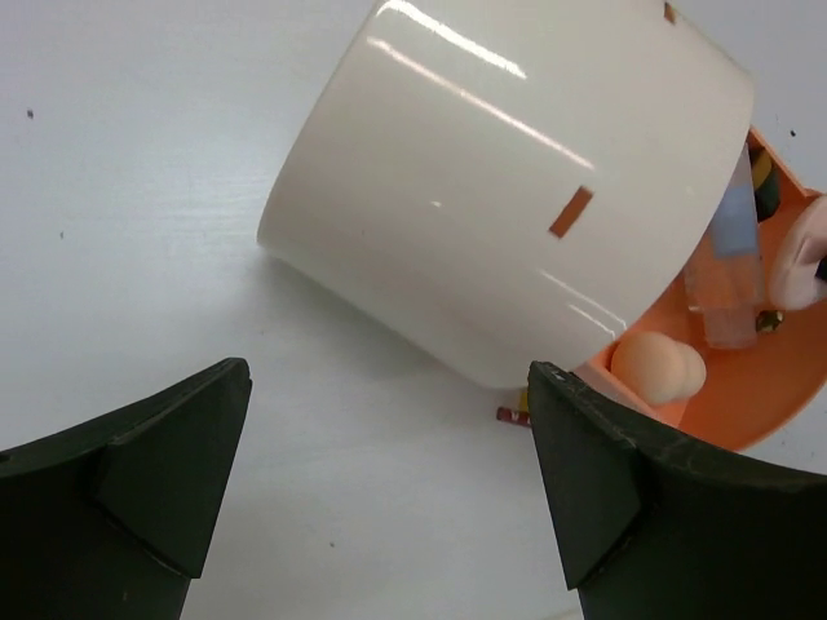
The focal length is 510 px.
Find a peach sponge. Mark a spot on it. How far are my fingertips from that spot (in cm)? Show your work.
Where the fingertips would meet: at (385, 372), depth ~ 14.9 cm
Peach sponge: at (657, 371), depth ~ 26.4 cm
Forward = object depth - fingertip depth = 26.4 - 14.9 = 11.5 cm
Right of the fingertips ~ 13.8 cm
Down from the fingertips ~ 1.3 cm
Distance = sqrt(forward**2 + right**2 + down**2) = sqrt(11.5**2 + 13.8**2 + 1.3**2) = 18.0 cm
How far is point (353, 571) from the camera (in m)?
0.412
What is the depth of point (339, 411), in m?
0.414
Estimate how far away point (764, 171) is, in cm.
30.9
